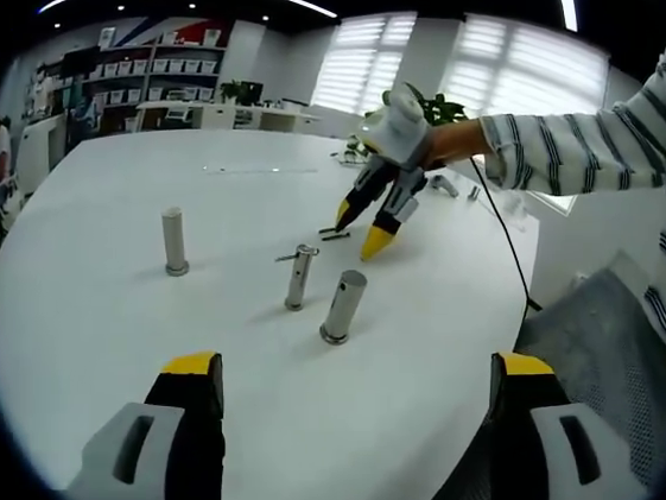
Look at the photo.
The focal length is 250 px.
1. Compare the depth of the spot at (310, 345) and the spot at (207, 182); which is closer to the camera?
the spot at (310, 345)
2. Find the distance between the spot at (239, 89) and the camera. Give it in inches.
approximately 104.7 inches
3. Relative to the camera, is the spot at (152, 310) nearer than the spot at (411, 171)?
yes
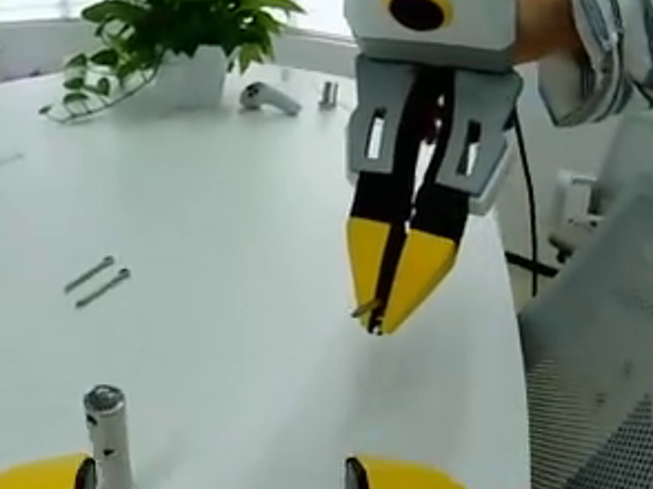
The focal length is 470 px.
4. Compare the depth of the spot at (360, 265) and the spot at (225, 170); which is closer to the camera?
the spot at (360, 265)
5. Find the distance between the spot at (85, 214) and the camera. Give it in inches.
approximately 14.9 inches
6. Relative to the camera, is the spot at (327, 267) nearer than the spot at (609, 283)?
no
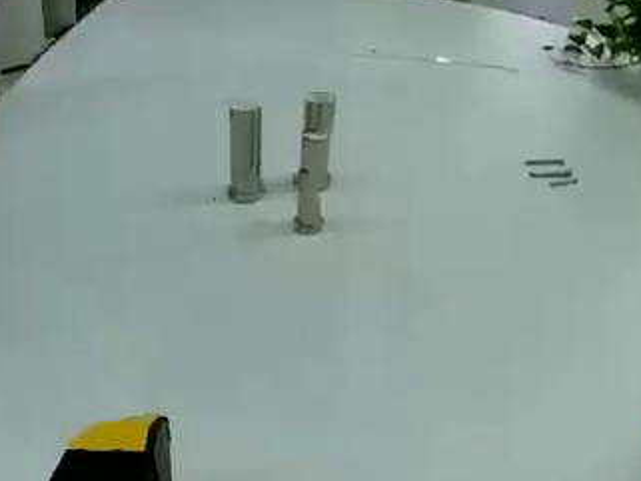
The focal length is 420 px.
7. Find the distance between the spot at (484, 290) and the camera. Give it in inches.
approximately 9.1 inches
